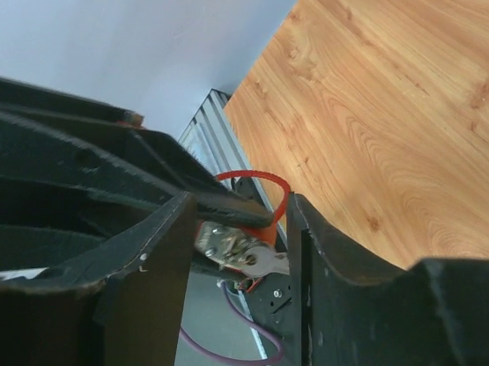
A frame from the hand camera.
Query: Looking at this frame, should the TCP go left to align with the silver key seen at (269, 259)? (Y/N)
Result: N
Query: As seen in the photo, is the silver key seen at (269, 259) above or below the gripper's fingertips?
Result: below
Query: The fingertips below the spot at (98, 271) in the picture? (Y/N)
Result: N
